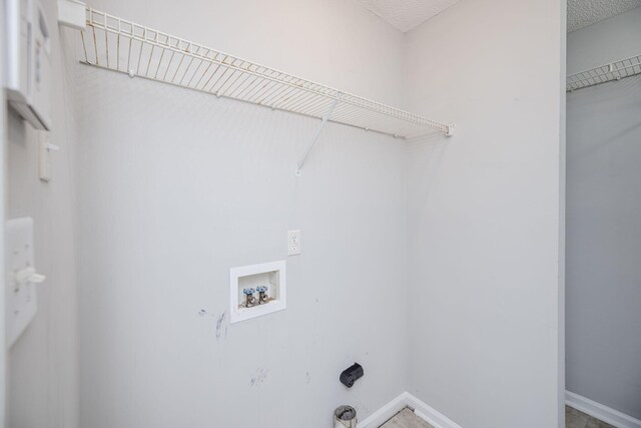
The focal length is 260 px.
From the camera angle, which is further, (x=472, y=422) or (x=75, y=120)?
(x=472, y=422)

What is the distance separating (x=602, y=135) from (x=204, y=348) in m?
2.70

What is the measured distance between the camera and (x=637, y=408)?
166 centimetres

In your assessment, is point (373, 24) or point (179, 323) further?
point (373, 24)

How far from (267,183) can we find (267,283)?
49 cm

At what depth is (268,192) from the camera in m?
1.24

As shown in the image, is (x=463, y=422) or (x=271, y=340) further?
(x=463, y=422)

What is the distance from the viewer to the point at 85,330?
2.81ft

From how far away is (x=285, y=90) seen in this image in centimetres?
115

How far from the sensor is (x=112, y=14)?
0.88m

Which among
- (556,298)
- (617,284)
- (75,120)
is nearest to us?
(75,120)

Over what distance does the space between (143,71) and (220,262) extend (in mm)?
762

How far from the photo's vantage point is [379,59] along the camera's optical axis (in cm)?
170

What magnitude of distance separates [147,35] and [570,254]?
9.15ft

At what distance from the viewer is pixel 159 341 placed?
98cm

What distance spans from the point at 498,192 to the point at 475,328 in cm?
79

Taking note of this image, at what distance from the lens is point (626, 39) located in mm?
1674

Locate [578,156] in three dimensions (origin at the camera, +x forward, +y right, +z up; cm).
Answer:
(187, 185, 41)

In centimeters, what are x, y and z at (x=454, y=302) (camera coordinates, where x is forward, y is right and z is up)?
(162, 83, -55)

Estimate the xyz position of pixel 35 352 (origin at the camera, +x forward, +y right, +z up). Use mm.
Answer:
(419, -457, -222)

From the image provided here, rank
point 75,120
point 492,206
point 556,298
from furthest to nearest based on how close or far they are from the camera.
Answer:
point 492,206
point 556,298
point 75,120

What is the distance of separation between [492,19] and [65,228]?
2.08 m

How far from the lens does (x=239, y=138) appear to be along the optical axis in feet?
3.77
